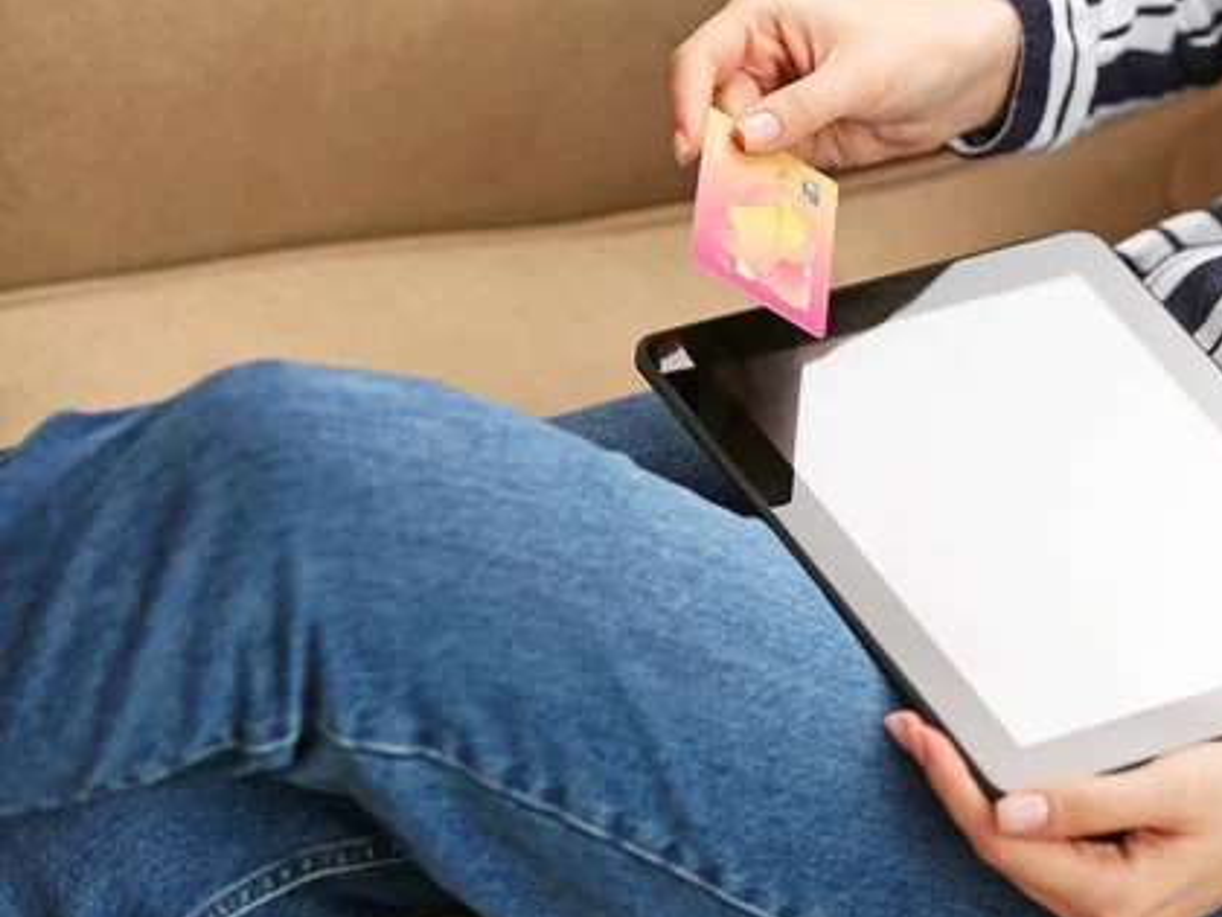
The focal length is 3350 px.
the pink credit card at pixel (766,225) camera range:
1085 millimeters.
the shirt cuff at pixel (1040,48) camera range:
1211 millimeters.
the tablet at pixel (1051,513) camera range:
1050 millimeters.
